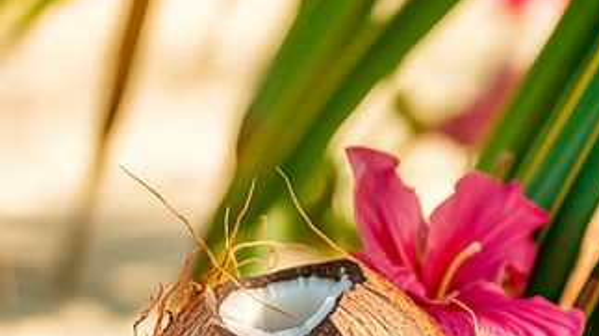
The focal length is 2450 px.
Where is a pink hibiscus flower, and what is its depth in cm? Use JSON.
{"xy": [462, 260], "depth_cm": 80.6}
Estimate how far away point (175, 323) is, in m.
0.763
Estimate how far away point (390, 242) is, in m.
0.805
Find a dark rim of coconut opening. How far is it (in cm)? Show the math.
Location: (284, 305)
Opposite edges: (216, 323), (364, 279)
Size in pixels = sqrt((364 - 216)^2 + (323 - 279)^2) = 154 px
Real size ≈ 4.8 cm
Depth = focal length * real size / size in pixels = 2450 * 4.8 / 154 = 76.4 cm
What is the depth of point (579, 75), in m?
0.838
